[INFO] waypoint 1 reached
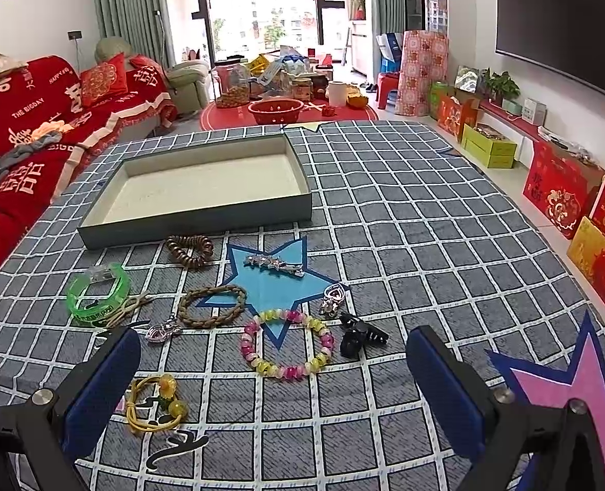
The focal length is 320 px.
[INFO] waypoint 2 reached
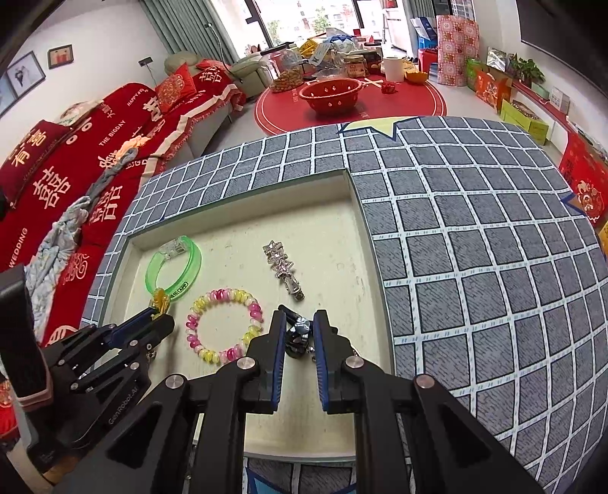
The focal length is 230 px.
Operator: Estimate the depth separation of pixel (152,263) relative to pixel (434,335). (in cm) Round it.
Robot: Around 10 centimeters
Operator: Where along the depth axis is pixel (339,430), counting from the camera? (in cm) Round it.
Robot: Around 12 centimeters
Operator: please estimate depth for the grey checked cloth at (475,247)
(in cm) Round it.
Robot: Around 15 centimeters
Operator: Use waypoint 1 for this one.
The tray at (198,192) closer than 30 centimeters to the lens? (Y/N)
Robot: N
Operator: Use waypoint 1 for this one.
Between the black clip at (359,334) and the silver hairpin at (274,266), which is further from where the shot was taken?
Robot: The silver hairpin
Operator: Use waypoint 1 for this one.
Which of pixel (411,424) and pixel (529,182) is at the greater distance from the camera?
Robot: Pixel (529,182)
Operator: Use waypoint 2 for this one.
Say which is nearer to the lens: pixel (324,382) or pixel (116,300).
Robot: Pixel (324,382)
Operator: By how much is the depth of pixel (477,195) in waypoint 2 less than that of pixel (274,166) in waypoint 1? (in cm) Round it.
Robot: 31 centimeters
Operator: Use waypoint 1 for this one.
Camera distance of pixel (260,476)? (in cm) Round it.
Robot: Around 16 centimeters
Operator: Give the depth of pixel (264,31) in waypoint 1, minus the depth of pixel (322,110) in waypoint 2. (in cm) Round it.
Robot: 338 centimeters
